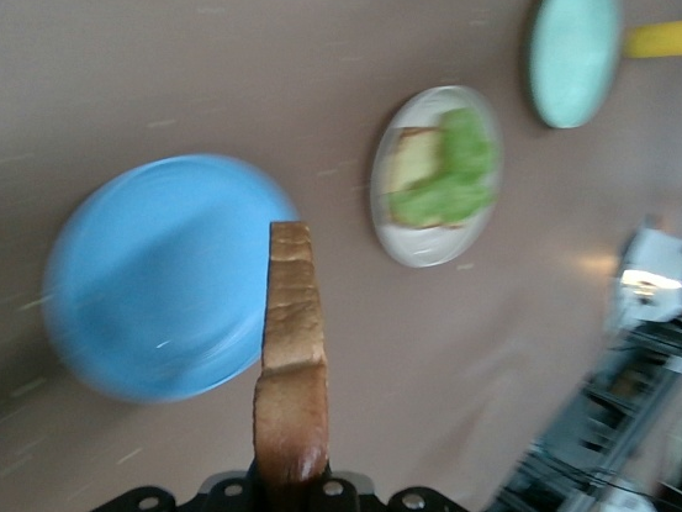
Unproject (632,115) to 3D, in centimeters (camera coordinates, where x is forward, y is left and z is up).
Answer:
(89.3, -53.1, 25.6)

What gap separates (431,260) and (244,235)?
24.9cm

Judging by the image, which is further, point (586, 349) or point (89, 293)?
point (586, 349)

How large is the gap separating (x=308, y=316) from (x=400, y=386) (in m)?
0.50

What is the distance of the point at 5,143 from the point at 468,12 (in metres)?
0.48

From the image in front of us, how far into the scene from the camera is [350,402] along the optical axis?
57.3 centimetres

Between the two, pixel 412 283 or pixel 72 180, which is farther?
pixel 412 283

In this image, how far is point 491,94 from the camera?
60.8cm

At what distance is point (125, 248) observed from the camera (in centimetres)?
35.4

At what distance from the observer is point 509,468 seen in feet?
3.04

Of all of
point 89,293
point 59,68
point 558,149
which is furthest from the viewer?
point 558,149

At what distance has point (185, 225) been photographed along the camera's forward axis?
0.38 metres

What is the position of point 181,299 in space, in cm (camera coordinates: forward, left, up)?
(39.4, 13.3, -3.6)

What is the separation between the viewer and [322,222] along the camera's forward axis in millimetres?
481

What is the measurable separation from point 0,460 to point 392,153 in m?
0.42

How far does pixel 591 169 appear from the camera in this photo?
0.84 metres

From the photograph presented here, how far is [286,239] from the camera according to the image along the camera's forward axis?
0.21 m
